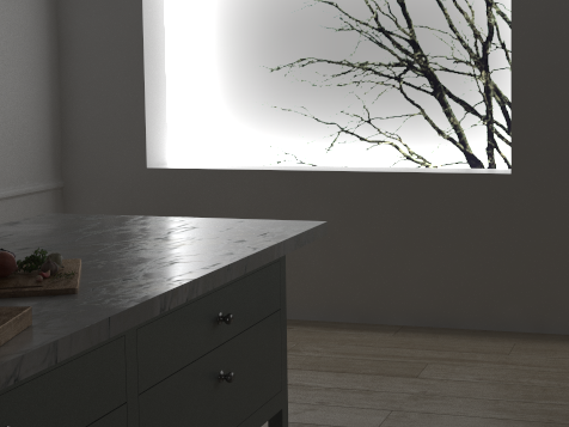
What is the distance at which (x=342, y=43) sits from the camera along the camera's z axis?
5.12 m

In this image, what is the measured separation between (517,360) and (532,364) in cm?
7

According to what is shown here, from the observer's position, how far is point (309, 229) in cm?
278

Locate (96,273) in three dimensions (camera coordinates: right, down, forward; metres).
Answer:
(-0.38, 0.12, 2.23)

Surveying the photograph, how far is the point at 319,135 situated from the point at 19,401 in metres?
3.57

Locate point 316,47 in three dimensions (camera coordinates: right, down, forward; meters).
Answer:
(0.15, -0.81, 5.17)

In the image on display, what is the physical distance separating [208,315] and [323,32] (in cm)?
296

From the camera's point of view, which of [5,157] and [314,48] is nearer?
[5,157]

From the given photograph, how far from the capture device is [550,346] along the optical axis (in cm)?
431

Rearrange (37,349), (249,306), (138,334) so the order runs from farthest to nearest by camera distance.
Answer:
1. (249,306)
2. (138,334)
3. (37,349)

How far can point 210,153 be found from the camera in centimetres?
544

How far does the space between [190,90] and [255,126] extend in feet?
1.29

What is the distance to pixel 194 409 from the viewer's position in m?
2.38

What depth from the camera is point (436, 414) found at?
3.52m

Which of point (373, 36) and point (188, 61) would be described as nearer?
point (373, 36)

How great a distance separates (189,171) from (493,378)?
73.0 inches

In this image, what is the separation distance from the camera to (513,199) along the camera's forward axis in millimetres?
4518

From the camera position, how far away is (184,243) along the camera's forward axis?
2.60m

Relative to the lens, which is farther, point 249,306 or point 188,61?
point 188,61

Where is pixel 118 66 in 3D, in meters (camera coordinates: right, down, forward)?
(-0.78, -0.70, 5.10)

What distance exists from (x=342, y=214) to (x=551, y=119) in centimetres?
104

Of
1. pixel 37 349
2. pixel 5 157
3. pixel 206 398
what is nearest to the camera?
pixel 37 349

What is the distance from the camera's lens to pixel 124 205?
5.18 meters
